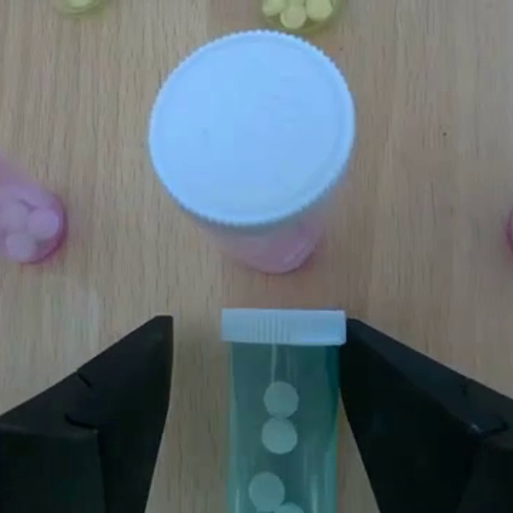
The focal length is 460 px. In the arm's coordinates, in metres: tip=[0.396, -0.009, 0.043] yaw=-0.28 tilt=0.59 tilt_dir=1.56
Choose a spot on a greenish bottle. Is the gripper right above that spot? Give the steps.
Greenish bottle: at (281, 413)
Spot straight below the gripper: (257, 341)
Error right in the image ≈ 0.005 m
Error up in the image ≈ -0.015 m
Image right, in the arm's axes = (cos(yaw), sin(yaw)) = (cos(-0.28), sin(-0.28)) = (0.961, -0.276)
Image up, in the arm's axes = (-sin(yaw), cos(yaw)) = (0.276, 0.961)
Move = error right · image right + error up · image up = 0.005 · (0.961, -0.276) + (-0.015) · (0.276, 0.961) = (0.001, -0.016) m
Target = tip + move = (0.396, -0.009) + (0.001, -0.016) = (0.397, -0.025) m
Length of the move = √(0.001² + (-0.016)²) = 0.016 m
Lined up (within 0.02 m)? 0.016 < 0.02, so yes
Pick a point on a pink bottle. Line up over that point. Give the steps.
Pink bottle: at (252, 143)
Spot straight below the gripper: (257, 341)
Error right in the image ≈ 0.005 m
Error up in the image ≈ 0.021 m
Image right, in the arm's axes = (cos(yaw), sin(yaw)) = (cos(-0.28), sin(-0.28)) = (0.961, -0.276)
Image up, in the arm's axes = (-sin(yaw), cos(yaw)) = (0.276, 0.961)
Move = error right · image right + error up · image up = 0.005 · (0.961, -0.276) + 0.021 · (0.276, 0.961) = (0.011, 0.019) m
Target = tip + move = (0.396, -0.009) + (0.011, 0.019) = (0.407, 0.010) m
Length of the move = √(0.011² + 0.019²) = 0.022 m
Lined up before the move (within 0.02 m)? 0.022 ≥ 0.02, so no
